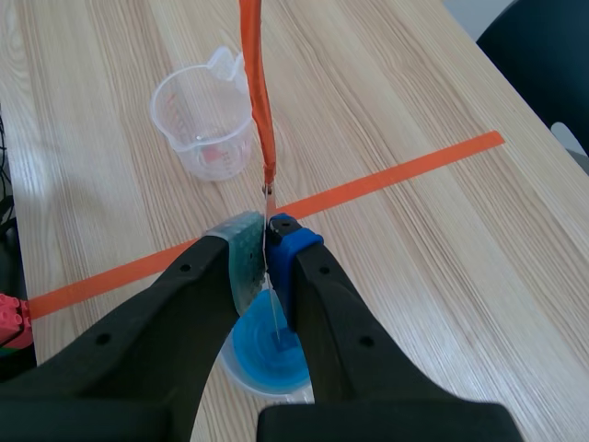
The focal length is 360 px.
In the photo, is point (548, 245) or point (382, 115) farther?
point (382, 115)

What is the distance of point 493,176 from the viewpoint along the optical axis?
403 millimetres

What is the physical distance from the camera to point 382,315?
1.115 ft

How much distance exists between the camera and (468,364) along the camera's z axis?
0.325m

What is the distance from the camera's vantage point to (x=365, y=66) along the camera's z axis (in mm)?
459

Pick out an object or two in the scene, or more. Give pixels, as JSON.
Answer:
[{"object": "blue beaker", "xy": [266, 357]}]

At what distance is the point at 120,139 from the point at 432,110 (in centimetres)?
36.7

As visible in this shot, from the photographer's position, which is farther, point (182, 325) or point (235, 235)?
point (235, 235)

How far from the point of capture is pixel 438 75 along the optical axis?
45.7 cm

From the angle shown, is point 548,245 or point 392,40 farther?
point 392,40

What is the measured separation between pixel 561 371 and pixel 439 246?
0.505 feet

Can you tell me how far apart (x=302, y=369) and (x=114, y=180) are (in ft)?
0.900

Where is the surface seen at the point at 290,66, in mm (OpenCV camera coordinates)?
(-13, -193, 455)

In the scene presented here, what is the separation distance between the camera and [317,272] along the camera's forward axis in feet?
0.287

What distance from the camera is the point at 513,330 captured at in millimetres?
338

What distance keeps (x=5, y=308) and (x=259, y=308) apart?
0.220 metres

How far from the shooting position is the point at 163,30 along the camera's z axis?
18.53 inches

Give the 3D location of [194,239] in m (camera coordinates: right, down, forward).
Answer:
(-0.106, 0.021, 0.361)
